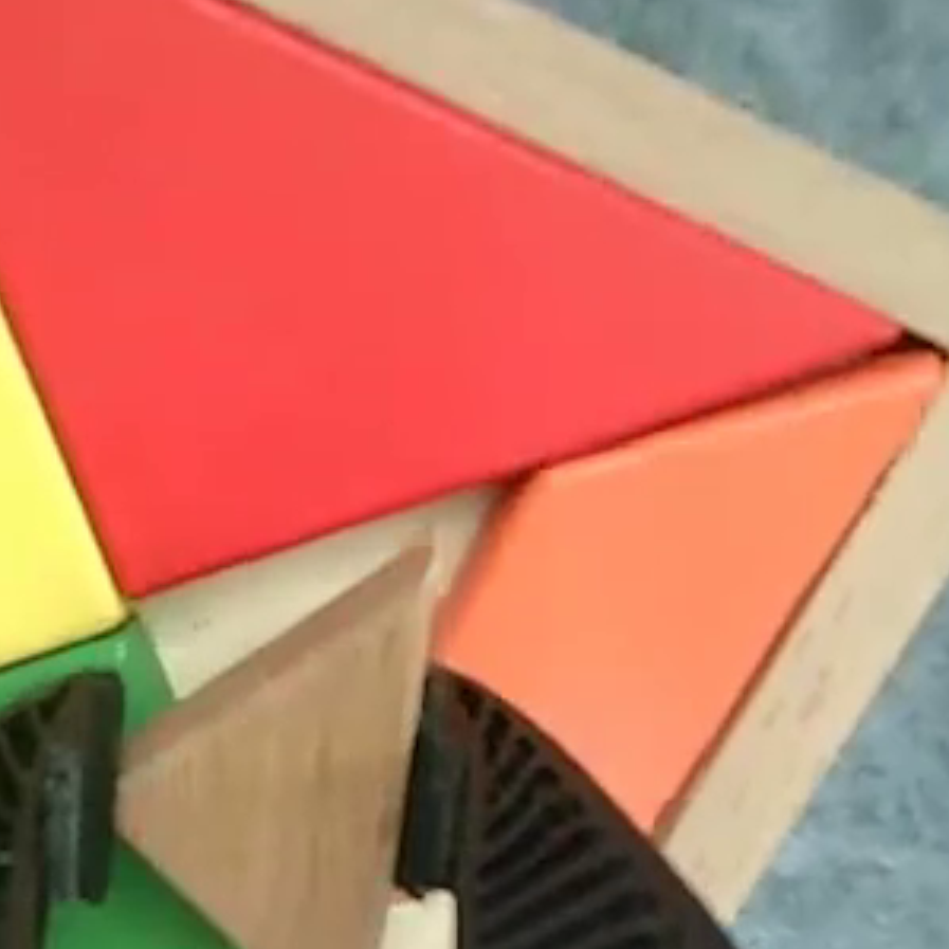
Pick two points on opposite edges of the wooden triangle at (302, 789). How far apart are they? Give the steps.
True size ~ 2.3 cm
Edge pixels: (117, 766), (404, 802)
Size in pixels = sqrt((404 - 117)**2 + (802 - 766)**2) = 289 px
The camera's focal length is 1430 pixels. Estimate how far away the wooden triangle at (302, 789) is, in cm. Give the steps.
Distance from the camera = focal length * true size / size in pixels = 1430 * 2.3 / 289 = 11.4 cm
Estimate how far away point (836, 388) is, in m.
0.121
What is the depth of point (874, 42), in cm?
12.2
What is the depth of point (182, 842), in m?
0.112
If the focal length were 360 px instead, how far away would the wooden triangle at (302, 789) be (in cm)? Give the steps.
Distance from the camera = focal length * true size / size in pixels = 360 * 2.3 / 289 = 2.9 cm
